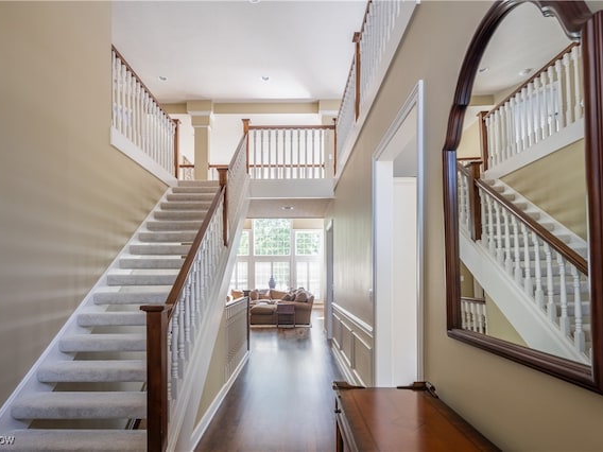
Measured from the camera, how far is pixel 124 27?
5.62 meters

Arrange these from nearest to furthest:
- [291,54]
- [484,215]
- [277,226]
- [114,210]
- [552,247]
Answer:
[552,247] → [484,215] → [114,210] → [291,54] → [277,226]

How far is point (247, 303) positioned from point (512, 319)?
5425 millimetres

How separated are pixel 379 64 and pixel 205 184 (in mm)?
4234

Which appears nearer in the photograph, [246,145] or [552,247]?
[552,247]

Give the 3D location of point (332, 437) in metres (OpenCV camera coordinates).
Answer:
(0.25, 1.68, 3.15)

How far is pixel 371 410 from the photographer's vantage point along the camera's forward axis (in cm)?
153

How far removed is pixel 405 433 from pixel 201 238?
2294mm

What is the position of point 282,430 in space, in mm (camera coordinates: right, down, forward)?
(-156, 1710, 3308)

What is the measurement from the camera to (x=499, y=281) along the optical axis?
126cm

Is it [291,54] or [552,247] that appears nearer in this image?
[552,247]

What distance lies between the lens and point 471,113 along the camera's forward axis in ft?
4.84

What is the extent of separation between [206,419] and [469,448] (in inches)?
108

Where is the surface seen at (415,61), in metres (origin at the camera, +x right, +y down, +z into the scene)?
(0.61, -0.88, 2.13)

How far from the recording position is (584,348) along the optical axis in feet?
2.86

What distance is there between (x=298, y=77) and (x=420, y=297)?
6211 millimetres

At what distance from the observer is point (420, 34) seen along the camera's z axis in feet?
6.67

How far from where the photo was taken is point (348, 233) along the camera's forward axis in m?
4.99

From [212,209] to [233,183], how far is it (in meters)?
1.36

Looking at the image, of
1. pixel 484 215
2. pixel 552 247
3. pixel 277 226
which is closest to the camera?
pixel 552 247

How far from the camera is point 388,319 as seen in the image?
315cm

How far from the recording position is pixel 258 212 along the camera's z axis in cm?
809

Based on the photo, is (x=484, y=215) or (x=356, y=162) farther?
(x=356, y=162)
